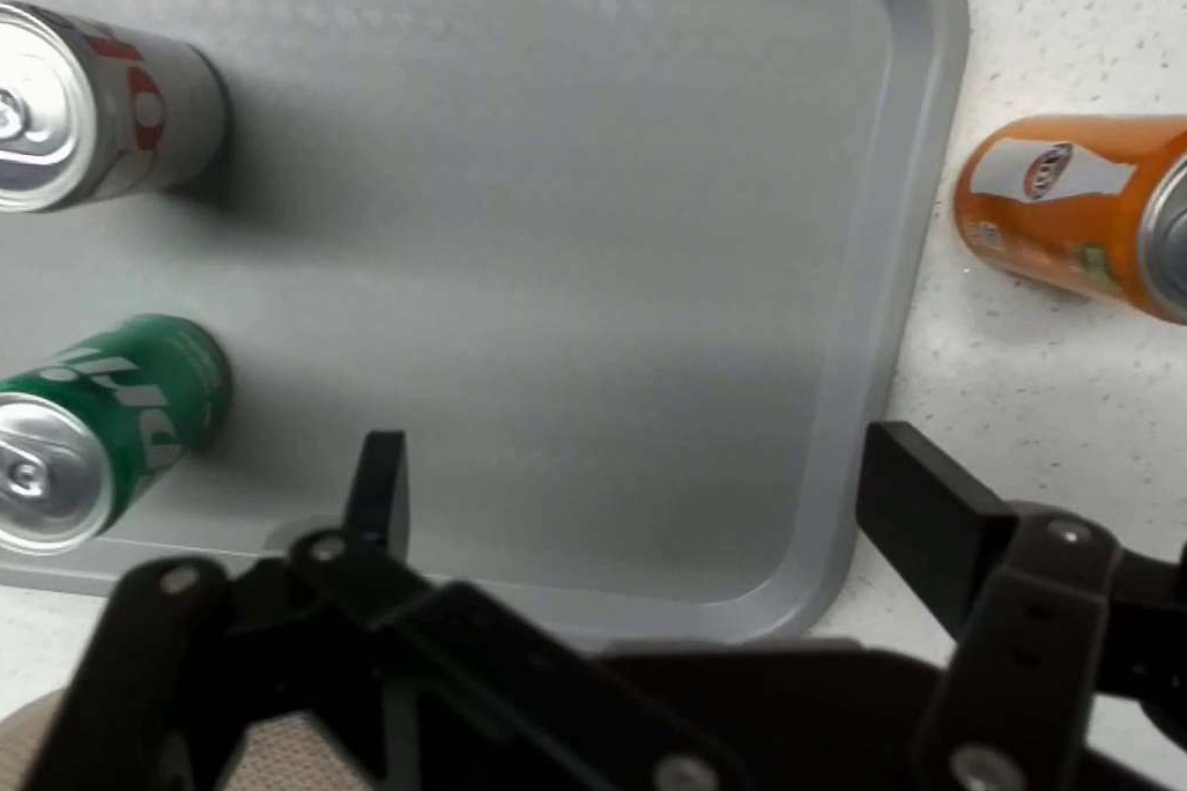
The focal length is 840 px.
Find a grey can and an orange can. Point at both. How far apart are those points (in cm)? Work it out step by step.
Grey can: pixel (157, 110), depth ≈ 26.0 cm
Orange can: pixel (1059, 202), depth ≈ 25.3 cm
Offset across the image ≈ 27.5 cm
Depth offset = 26.0 - 25.3 = 0.7 cm
Straight-line distance = sqrt(offset across the image^2 + depth offset^2) = sqrt(27.5^2 + 0.7^2) = 27.5 cm
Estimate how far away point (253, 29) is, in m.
0.32
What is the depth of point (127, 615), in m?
0.10
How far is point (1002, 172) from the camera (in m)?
0.28
